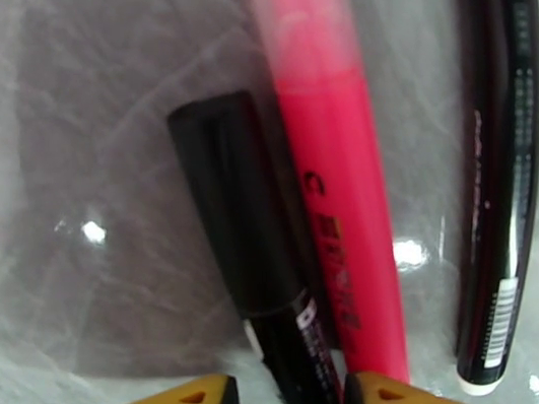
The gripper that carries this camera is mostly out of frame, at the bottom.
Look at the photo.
Q: In camera terms, does the TCP go up or down to point at the pink pen at (335, 195)?
A: up
Q: I need to line up with the black-capped pen at (249, 234). How far sideways? Roughly is fine.
A: left by 0.01 meters
Q: lateral delta fingertips to the black-barrelled pen at (498, 163)
Roughly is fine.
A: right by 0.04 meters
Q: State the up/down offset of the black-barrelled pen at (498, 163) from the gripper's pointing line in the gripper's frame. Roughly is fine.
A: up by 0.05 meters
